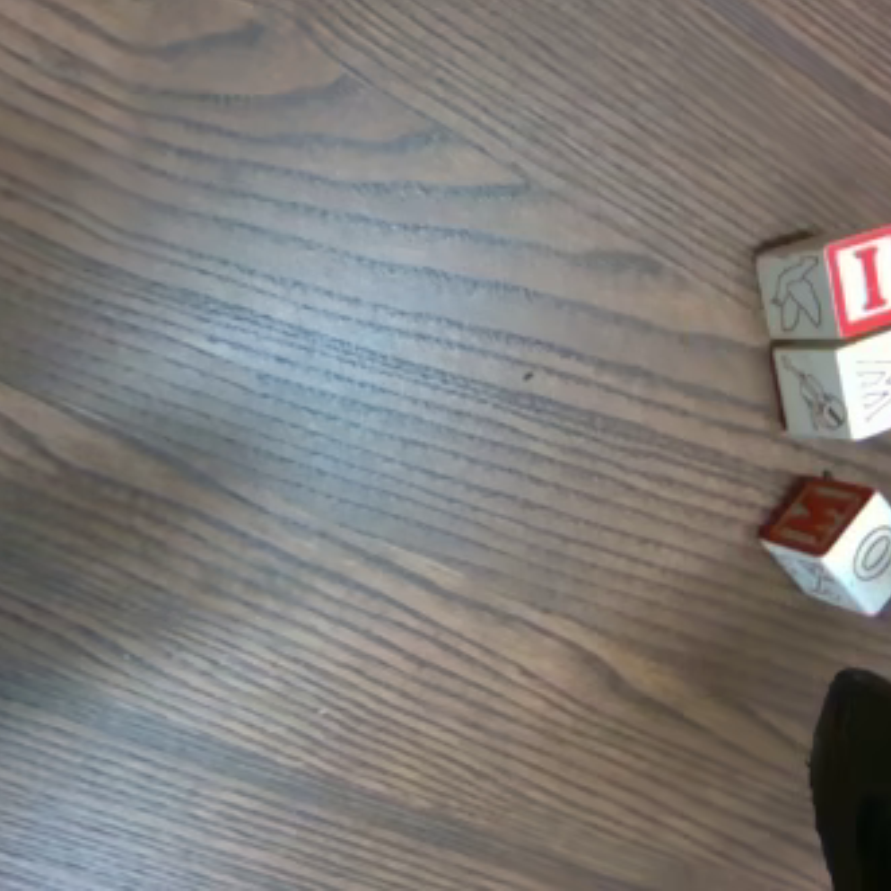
**How far is the red-lettered block at [838, 539] laterally from where the fingertips are? In inches, please. Round it. Return JSON. Positive means left.**
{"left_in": -6}

**What is the forward (approach-axis) distance from the jaw tips to the red-lettered block at [838, 539]? In inches, please. Round it. Return JSON.**
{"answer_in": 6}

